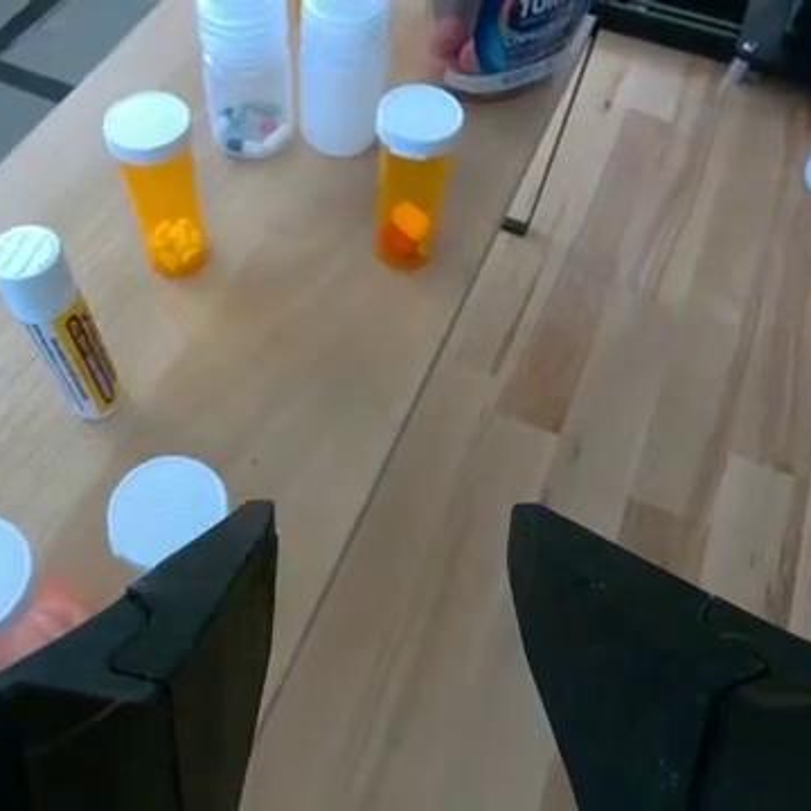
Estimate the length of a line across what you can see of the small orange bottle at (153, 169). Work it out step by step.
True size ≈ 6.3 cm
Opposite edges: (143, 92), (167, 275)
Size in pixels = √((167 − 143)² + (275 − 92)²) = 185 px
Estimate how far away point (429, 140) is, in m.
0.219
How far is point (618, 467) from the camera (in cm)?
39.6
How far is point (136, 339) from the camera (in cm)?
25.4
